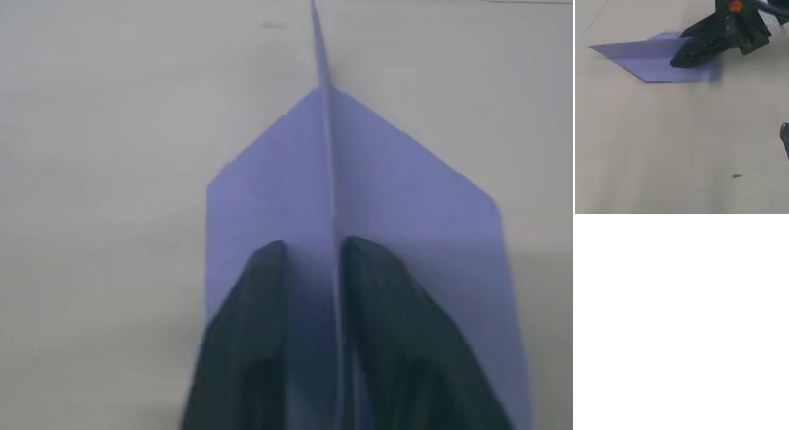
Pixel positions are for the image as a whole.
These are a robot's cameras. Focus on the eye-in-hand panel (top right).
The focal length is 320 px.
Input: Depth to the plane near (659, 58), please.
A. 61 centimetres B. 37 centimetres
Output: B
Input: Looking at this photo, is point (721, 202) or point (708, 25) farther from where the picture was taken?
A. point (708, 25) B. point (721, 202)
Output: A
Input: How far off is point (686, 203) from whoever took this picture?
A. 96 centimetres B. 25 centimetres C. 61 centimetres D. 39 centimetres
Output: B
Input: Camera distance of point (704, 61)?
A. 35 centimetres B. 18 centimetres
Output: A
